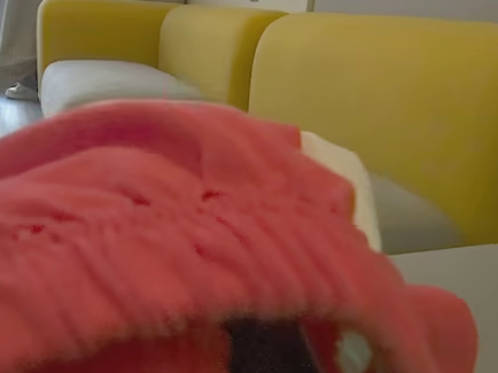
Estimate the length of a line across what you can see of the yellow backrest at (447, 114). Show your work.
Actual size ≈ 35.6 cm
Endpoints: (440, 208), (455, 22)
Size in the image = √((455 - 440)² + (208 - 22)²) = 187 px
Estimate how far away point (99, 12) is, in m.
2.887
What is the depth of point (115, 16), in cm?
289.7
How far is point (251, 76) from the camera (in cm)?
188.2
